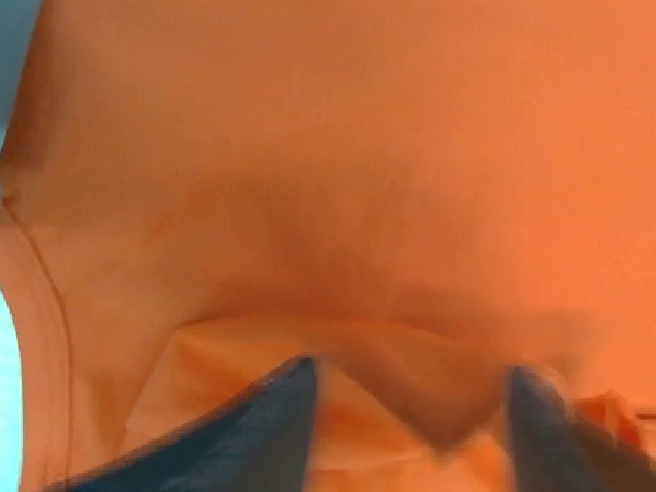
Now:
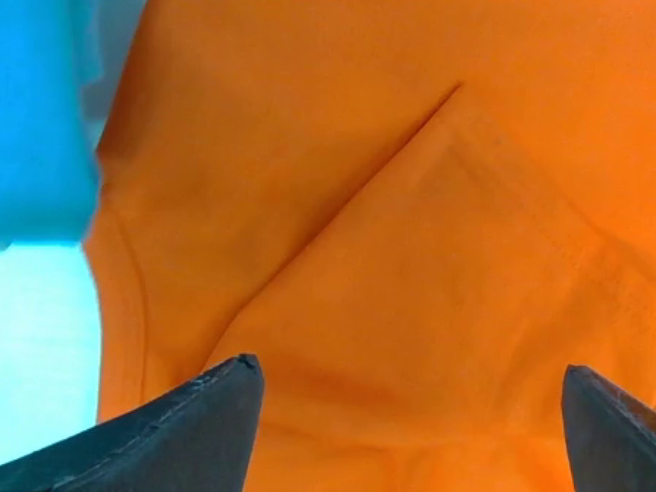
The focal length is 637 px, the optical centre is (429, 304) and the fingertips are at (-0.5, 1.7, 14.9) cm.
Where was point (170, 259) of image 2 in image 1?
[90, 277]
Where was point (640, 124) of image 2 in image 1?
[583, 114]
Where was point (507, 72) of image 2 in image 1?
[444, 68]
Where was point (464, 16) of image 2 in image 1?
[397, 11]
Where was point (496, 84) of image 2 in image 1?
[434, 81]
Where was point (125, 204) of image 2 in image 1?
[35, 219]
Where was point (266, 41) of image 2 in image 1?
[183, 38]
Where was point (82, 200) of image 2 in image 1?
out of view
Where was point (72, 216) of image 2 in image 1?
out of view
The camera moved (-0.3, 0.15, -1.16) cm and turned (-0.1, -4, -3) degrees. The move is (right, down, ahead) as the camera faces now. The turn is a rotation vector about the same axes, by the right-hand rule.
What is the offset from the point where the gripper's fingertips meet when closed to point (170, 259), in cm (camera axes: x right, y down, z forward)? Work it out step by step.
Same point in image 1: (90, 277)
Lens distortion: small, but the point shifts too little to triangulate reliably
Estimated depth: about 20.9 cm
Right of the camera = (x - centre x) * depth / focal length = (170 - 429) * 20.9 / 637 = -8.5 cm
Down from the camera = (y - centre y) * depth / focal length = (259 - 304) * 20.9 / 637 = -1.5 cm
From the fingertips = (right, down, depth) - fingertips = (-8.5, -1.5, 20.9) - (-0.5, 1.7, 14.9) = (-8.0, -3.2, 6.0) cm
If I closed now, would that point be between the fingertips? no
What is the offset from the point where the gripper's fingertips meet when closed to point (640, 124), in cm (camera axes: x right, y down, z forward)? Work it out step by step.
Same point in image 1: (583, 114)
Lens distortion: small
Without the rotation = (583, 114) rotated by (0.1, 4, 3) degrees = (641, 119)
Shift in y = 119 - 124 = -5 px, too small to triangulate
Estimated depth: about 24.1 cm
Right of the camera = (x - centre x) * depth / focal length = (640 - 429) * 24.1 / 637 = 8.0 cm
Down from the camera = (y - centre y) * depth / focal length = (124 - 304) * 24.1 / 637 = -6.8 cm
From the fingertips = (right, down, depth) - fingertips = (8.0, -6.8, 24.1) - (-0.5, 1.7, 14.9) = (8.5, -8.5, 9.2) cm
If I closed now, would that point be between the fingertips? no
